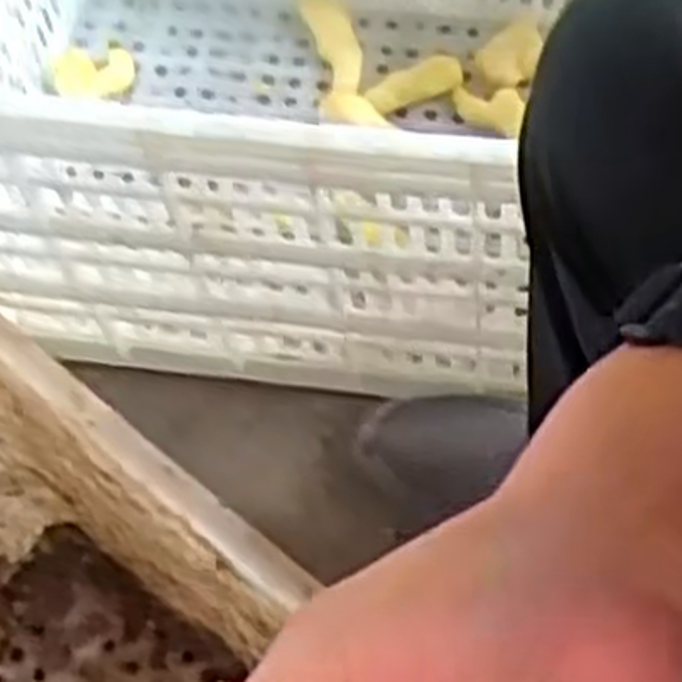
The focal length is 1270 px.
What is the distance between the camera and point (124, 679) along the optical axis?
77.7 cm

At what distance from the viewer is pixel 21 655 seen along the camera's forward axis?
2.593 ft

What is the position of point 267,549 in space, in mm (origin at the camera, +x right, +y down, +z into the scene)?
(-29, 83, 509)

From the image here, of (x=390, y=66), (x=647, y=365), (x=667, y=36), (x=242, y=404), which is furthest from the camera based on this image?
(x=390, y=66)

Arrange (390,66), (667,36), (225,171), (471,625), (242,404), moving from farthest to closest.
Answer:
(390,66)
(242,404)
(225,171)
(667,36)
(471,625)

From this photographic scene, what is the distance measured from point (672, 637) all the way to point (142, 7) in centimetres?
81.6

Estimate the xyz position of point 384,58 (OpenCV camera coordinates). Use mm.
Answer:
(34, -215, 977)

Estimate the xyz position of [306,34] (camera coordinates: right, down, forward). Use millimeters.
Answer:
(-25, -234, 990)

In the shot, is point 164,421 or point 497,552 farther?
point 164,421

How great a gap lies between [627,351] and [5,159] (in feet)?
1.488

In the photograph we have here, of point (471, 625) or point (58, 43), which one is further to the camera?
point (58, 43)

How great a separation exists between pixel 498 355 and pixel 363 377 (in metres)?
0.112

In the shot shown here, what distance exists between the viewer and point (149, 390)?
88.9cm

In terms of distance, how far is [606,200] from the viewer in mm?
412

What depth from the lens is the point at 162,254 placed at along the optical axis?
729 mm

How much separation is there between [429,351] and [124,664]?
269mm

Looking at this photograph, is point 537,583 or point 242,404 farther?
point 242,404

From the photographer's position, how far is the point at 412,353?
0.821 m

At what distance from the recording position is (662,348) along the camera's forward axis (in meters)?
0.295

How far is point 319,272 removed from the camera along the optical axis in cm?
72.6

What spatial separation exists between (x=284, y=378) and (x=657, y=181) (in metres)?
0.493

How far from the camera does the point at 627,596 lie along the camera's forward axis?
0.276 metres

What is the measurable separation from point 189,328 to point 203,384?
0.073m
